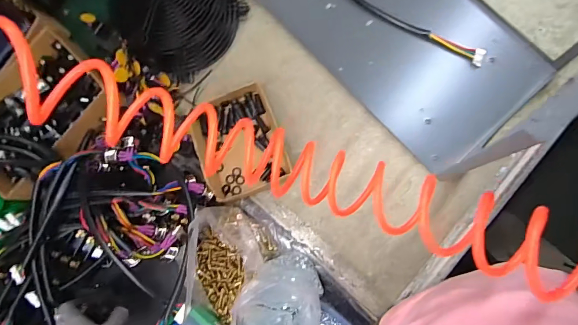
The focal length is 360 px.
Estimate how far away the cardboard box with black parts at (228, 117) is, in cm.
62.0
